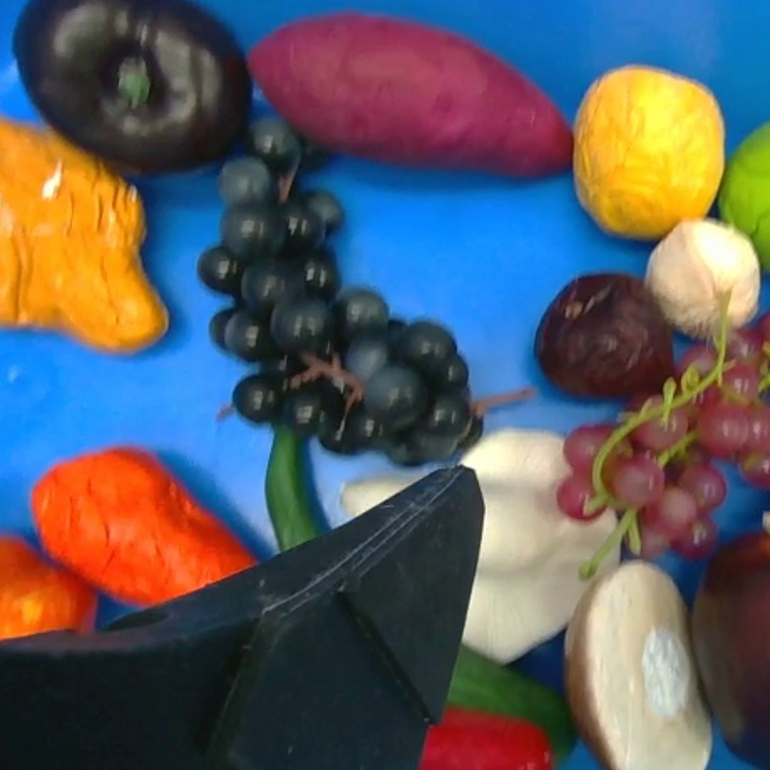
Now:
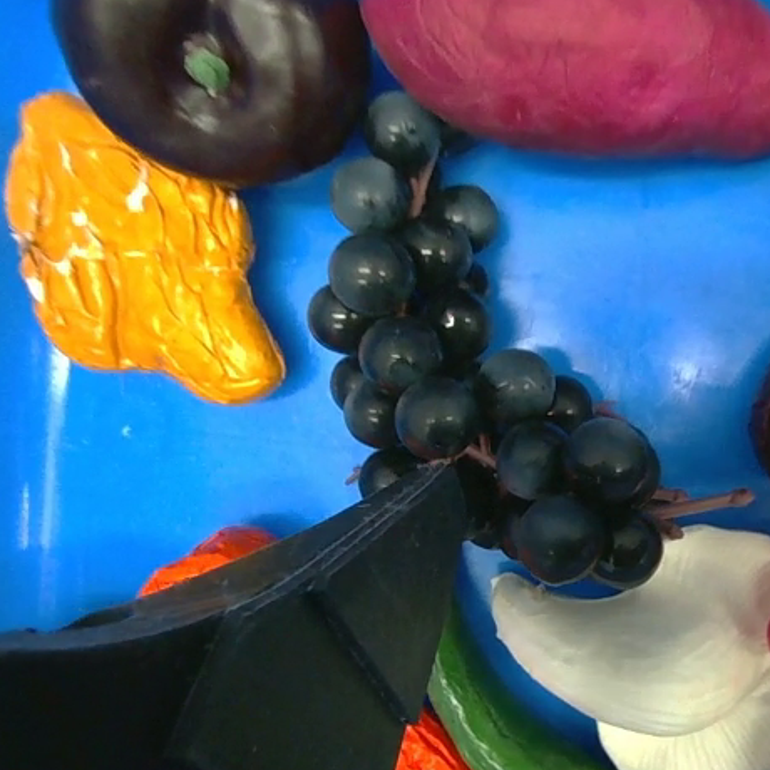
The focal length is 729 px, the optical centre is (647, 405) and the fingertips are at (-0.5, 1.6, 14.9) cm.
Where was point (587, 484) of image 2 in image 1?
[414, 360]
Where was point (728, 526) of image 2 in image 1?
[524, 426]
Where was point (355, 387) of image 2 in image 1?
[233, 319]
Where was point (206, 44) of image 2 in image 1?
[136, 69]
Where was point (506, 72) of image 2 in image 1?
[351, 100]
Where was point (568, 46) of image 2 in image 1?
[394, 84]
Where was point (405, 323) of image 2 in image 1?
[277, 265]
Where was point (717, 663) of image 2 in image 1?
[521, 531]
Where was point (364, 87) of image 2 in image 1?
[246, 114]
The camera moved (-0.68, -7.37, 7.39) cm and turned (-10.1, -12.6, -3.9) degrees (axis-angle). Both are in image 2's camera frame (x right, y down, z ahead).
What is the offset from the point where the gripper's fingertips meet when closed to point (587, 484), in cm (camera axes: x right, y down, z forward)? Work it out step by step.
In image 1: (414, 360)
Lens distortion: small
Corrected for the turn = (414, 360) rotated by (10.1, 12.6, 3.9) degrees = (586, 222)
Shift in y = 222 - 484 = -262 px
Pixels from centre = 222 - 405 = -183 px
Depth = (focal length × move down - pixels from centre × move ahead) / shift = (729 × (-7.37) - (-183) × 7.39) / (-262) = (-5372.73 - (-1352.37)) / (-262) = -4020.36 / (-262) = 15.3 cm
Right of the camera = (x - centre x) × depth / focal length = (587 - 647) × 15.3 / 729 = -1.3 cm
Down from the camera = (y - centre y) × depth / focal length = (484 - 405) × 15.3 / 729 = 1.7 cm
From the fingertips = (right, down, depth) - fingertips = (-1.3, 1.7, 15.3) - (-0.5, 1.6, 14.9) = (-0.8, 0.1, 0.4) cm
Between the fingers? yes
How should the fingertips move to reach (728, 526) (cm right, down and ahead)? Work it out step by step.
In image 1: (524, 426)
Lens distortion: small
Corrected for the turn = (524, 426) rotated by (10.1, 12.6, 3.9) degrees = (689, 294)
Shift in y = 294 - 526 = -232 px
Pixels from centre = 294 - 405 = -111 px
Depth = (focal length × move down - pixels from centre × move ahead) / shift = (729 × (-7.37) - (-111) × 7.39) / (-232) = (-5372.73 - (-820.29)) / (-232) = -4552.44 / (-232) = 19.6 cm
Right of the camera = (x - centre x) × depth / focal length = (728 - 647) × 19.6 / 729 = 2.2 cm
Down from the camera = (y - centre y) × depth / focal length = (526 - 405) × 19.6 / 729 = 3.3 cm
From the fingertips = (right, down, depth) - fingertips = (2.2, 3.3, 19.6) - (-0.5, 1.6, 14.9) = (2.7, 1.7, 4.7) cm
Between the fingers? no
